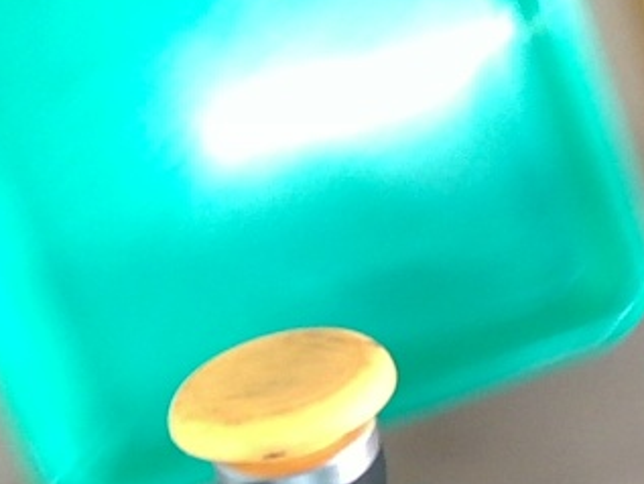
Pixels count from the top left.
From the camera's point of view, which is nearer: the spot at pixel (358, 147) or the spot at pixel (198, 428)?
spot at pixel (198, 428)
Estimate the camera's range to the spot at pixel (474, 338). Use inches. Just the number.
12.2
What's the camera's distance to the spot at pixel (226, 251) (inches)? Just the number.
12.5
Depth to the spot at pixel (456, 135), please. Use inches. Just the number.
11.9
Camera-to-spot at pixel (204, 245) range (inches)? Just the number.
12.5
Is the spot at pixel (476, 240) in excess of 7 inches from the lens? Write 1 for yes and 0 for no.
1
